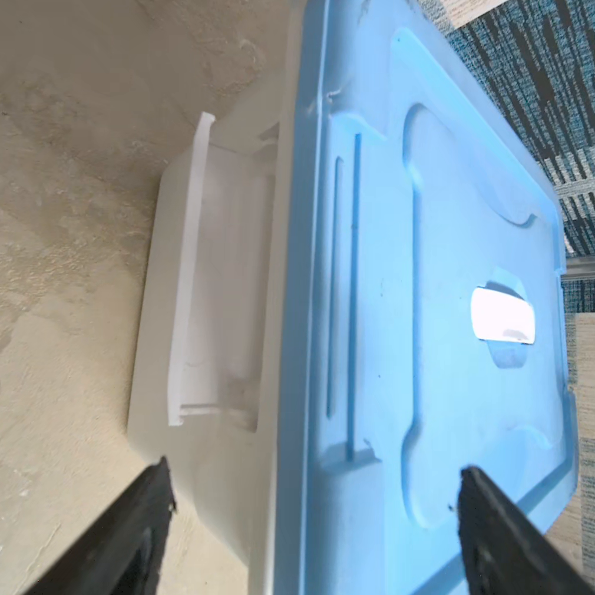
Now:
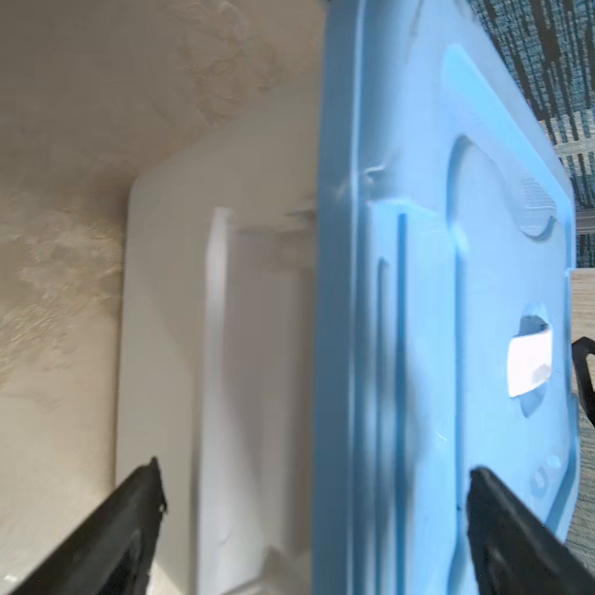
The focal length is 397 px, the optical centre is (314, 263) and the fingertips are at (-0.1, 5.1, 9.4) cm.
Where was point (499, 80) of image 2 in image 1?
[456, 70]
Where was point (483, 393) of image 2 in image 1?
[443, 314]
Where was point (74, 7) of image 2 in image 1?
[123, 32]
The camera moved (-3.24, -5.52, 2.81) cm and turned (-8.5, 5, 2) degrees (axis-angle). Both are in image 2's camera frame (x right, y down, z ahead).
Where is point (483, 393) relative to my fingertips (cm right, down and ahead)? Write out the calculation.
Match in image 1: (443, 314)
Lens distortion: small
Without the rotation = (443, 314) rotated by (8.5, -5, -2) degrees = (405, 251)
Disparity in y = 251 - 393 = -142 px
Pixels from centre = 251 - 263 = -12 px
Depth = (focal length × move down - pixels from centre × move ahead) / disparity = (397 × (-5.52) - (-12) × 2.81) / (-142) = (-2191.44 - (-33.72)) / (-142) = -2157.72 / (-142) = 15.2 cm
Right of the camera ≈ 6.5 cm
Down from the camera ≈ 4.7 cm
From the fingertips = (right, down, depth) - fingertips = (6.5, 4.7, 15.2) - (-0.1, 5.1, 9.4) = (6.6, -0.4, 5.8) cm
Between the fingers? no
